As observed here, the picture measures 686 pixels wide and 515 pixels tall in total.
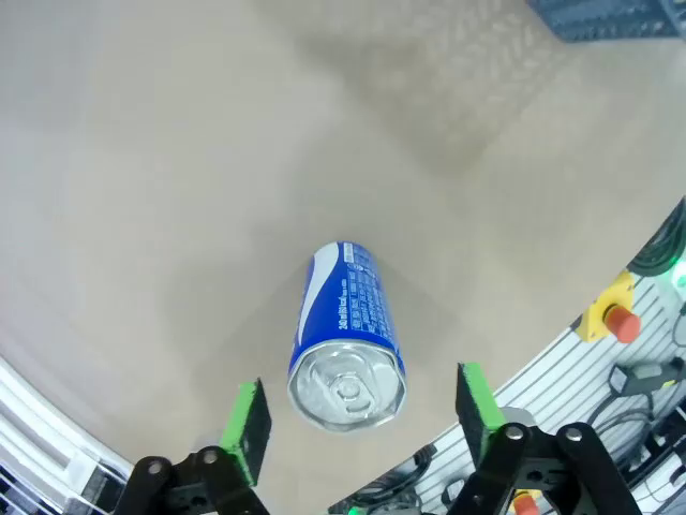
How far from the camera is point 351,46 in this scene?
0.222 metres

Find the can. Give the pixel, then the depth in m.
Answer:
[345,338], 0.145 m

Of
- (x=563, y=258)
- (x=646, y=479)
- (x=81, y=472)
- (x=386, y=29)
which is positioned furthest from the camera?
(x=646, y=479)

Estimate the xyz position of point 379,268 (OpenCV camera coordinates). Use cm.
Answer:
(2.1, -0.6, 28.2)

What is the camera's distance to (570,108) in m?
0.240

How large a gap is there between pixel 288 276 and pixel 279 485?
0.240 m

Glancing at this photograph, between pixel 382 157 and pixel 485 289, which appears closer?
pixel 382 157

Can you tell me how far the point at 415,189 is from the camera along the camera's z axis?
26.1 centimetres

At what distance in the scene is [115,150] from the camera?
0.237 metres

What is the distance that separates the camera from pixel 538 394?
1.696 feet

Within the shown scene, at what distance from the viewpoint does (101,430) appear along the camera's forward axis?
335 millimetres

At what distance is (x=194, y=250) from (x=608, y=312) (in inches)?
17.56

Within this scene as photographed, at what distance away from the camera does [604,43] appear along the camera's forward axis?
21.8 centimetres

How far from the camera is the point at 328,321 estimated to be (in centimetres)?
15.9

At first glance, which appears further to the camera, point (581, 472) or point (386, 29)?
point (386, 29)

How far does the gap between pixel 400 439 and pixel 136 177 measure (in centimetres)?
32.2

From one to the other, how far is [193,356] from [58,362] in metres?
0.160

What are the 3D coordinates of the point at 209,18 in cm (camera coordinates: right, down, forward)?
(-9.5, -17.4, 20.8)
